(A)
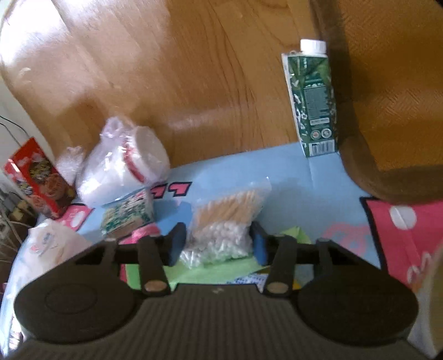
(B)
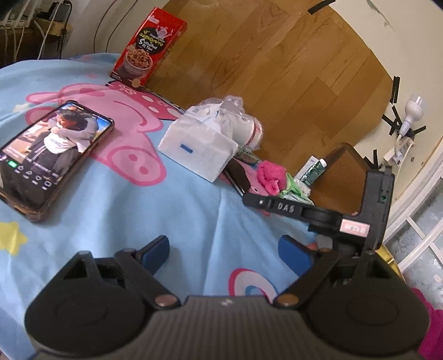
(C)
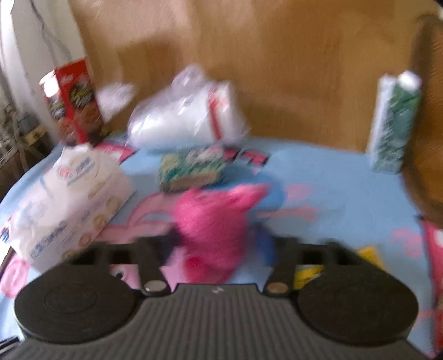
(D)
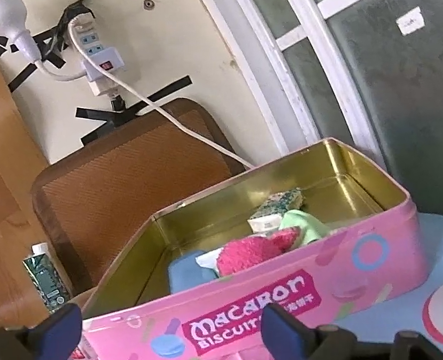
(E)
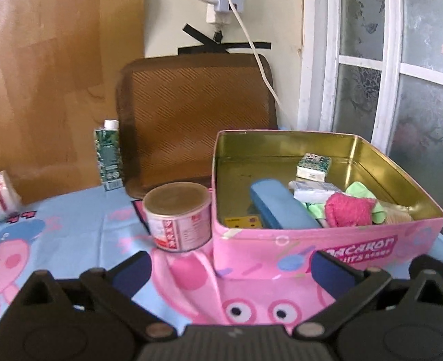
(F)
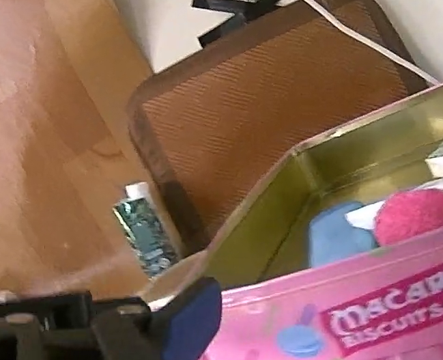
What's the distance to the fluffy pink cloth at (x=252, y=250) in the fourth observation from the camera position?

~29.1 centimetres

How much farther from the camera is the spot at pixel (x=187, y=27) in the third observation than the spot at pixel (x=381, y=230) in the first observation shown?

15.5 centimetres

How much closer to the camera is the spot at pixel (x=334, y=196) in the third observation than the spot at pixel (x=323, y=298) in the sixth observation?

7.5 centimetres

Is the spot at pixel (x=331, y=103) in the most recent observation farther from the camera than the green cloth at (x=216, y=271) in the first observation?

yes

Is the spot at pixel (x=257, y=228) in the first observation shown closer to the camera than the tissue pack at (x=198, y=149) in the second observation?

yes

